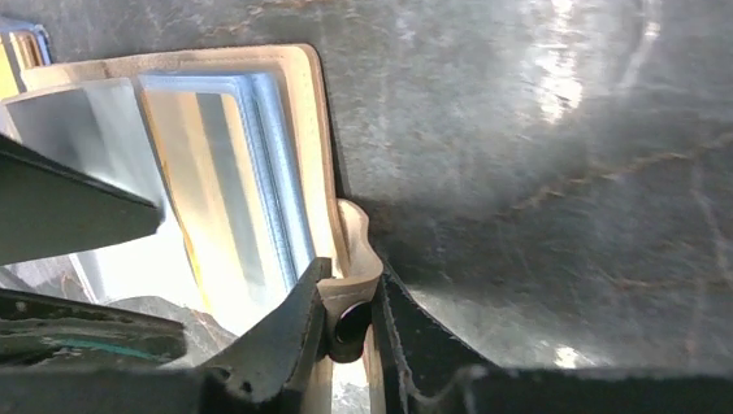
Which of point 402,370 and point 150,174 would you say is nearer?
point 402,370

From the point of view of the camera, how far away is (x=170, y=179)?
0.19 metres

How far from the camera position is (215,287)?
20.4cm

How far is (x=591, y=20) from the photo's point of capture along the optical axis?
3.61 inches

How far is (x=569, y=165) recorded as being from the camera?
4.11 inches

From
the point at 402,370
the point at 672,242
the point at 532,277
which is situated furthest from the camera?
the point at 532,277

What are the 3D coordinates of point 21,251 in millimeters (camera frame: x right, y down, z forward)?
(-119, 15, 191)

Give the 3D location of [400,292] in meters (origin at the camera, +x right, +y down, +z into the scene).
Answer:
(0.007, 0.017, 0.114)

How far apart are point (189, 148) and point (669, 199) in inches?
5.36

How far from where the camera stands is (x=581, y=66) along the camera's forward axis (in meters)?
0.10

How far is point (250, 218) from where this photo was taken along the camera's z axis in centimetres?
16.9

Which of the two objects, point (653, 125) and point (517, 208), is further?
point (517, 208)

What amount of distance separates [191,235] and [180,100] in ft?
0.17

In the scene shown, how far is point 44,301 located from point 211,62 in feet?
0.26

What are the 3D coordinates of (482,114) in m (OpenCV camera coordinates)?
(0.023, -0.018, 0.112)

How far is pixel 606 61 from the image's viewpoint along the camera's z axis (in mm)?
93

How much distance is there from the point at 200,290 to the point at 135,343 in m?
0.05

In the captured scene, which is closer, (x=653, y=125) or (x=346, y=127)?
(x=653, y=125)

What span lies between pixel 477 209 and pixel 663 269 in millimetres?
38

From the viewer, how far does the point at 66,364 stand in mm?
153

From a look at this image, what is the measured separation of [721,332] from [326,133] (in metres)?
0.09

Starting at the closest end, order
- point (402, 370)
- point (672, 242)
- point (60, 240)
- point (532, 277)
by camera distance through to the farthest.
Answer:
point (402, 370) < point (672, 242) < point (532, 277) < point (60, 240)

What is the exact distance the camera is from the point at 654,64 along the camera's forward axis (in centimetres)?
8.8
